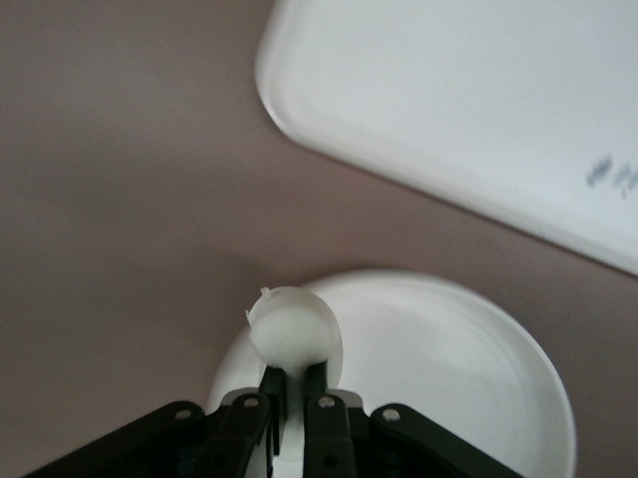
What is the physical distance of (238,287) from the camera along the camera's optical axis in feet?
0.755

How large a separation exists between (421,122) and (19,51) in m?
0.235

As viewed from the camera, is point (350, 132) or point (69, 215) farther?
point (69, 215)

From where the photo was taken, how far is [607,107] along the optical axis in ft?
0.662

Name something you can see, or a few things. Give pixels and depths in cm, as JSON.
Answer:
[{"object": "small pale bun", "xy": [294, 325], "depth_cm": 14.2}, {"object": "plate", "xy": [448, 367], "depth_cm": 22.1}]

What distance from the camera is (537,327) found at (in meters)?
0.219

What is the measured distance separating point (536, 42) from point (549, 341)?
6.43 inches

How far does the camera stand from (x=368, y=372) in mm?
225

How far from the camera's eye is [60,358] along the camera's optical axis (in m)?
0.245

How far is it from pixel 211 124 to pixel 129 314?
0.414 feet

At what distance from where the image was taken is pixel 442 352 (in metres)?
0.221

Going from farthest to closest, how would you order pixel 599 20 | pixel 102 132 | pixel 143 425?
pixel 102 132 > pixel 599 20 > pixel 143 425

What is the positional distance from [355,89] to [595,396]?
0.730 feet

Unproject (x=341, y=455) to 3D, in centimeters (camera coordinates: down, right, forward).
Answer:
(4.9, 0.4, 8.8)

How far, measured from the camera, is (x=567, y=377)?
22.1 cm

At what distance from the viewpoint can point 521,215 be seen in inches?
8.32

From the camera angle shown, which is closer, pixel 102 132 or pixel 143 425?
pixel 143 425

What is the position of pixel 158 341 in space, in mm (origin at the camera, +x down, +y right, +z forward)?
(61, -102, 238)
